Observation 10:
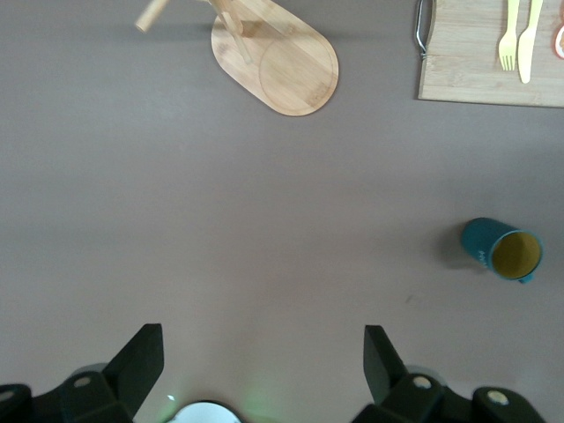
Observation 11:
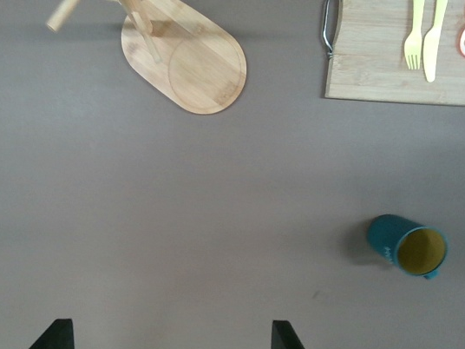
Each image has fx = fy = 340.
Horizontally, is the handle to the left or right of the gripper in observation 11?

left

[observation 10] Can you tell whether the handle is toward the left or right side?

left

